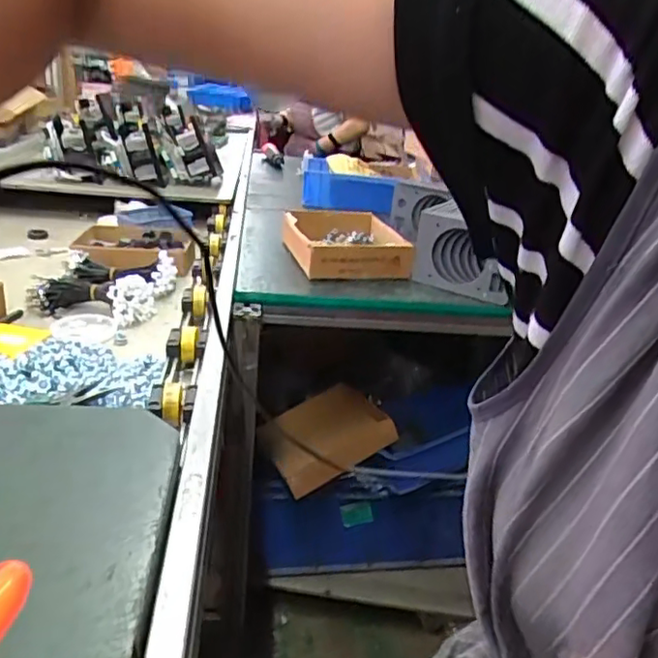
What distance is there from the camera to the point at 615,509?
0.663 feet

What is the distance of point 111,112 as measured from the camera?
6.373 feet

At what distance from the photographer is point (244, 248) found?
1.09m

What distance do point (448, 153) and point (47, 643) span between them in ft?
1.07

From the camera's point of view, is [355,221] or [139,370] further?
[355,221]

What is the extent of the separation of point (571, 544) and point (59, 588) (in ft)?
0.99

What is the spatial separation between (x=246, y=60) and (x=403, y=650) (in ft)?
4.00

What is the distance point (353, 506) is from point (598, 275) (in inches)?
42.26

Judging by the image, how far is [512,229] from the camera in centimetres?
24.4

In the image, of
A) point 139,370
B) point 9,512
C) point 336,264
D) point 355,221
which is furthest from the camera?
point 355,221

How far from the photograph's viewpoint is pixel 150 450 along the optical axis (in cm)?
50.9

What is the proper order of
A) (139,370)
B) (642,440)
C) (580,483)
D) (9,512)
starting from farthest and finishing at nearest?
(139,370) > (9,512) > (580,483) > (642,440)

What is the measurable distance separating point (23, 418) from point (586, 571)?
0.48 meters

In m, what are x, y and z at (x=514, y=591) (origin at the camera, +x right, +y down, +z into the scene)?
(0.078, 0.110, 0.258)

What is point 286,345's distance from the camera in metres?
1.49

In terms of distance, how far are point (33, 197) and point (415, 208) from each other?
90.0 cm

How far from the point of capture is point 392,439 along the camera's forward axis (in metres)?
1.15

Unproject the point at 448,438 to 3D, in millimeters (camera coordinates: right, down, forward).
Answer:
(216, 198, 1112)

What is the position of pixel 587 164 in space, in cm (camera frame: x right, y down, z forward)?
(8.2, -5.2, 19.6)

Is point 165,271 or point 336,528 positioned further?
point 336,528

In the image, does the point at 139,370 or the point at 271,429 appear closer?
the point at 139,370

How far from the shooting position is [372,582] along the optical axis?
50.03 inches

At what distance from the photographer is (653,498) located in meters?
0.19
